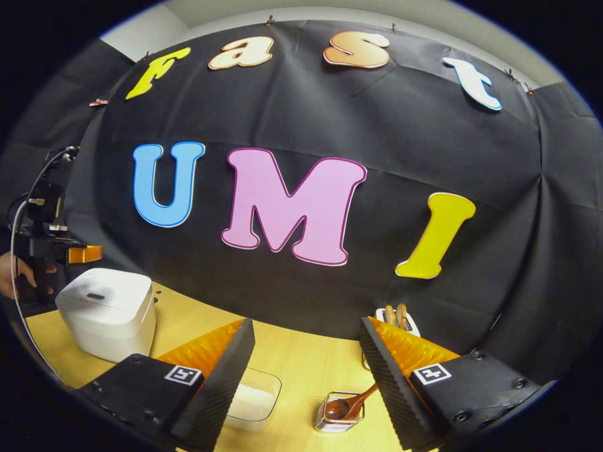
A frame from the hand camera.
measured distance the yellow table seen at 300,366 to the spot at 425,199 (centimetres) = 61
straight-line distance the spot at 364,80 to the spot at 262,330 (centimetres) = 94
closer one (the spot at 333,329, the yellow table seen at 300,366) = yellow table seen at 300,366
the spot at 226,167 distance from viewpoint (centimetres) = 54
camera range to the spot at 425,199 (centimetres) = 48
